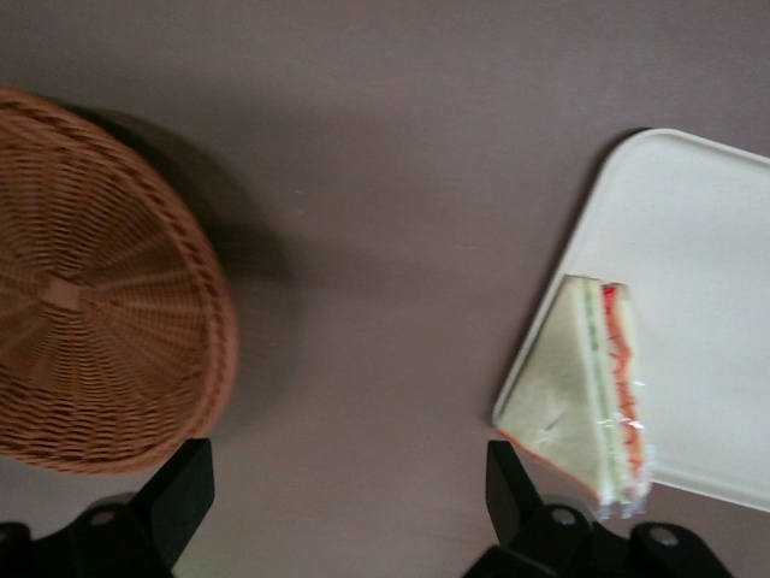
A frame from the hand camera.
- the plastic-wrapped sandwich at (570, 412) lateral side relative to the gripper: Right
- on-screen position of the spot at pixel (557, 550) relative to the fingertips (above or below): Below
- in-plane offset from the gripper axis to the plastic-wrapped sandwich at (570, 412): Right 5 inches, down 2 inches
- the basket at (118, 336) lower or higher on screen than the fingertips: Higher
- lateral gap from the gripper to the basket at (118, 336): Left 8 inches
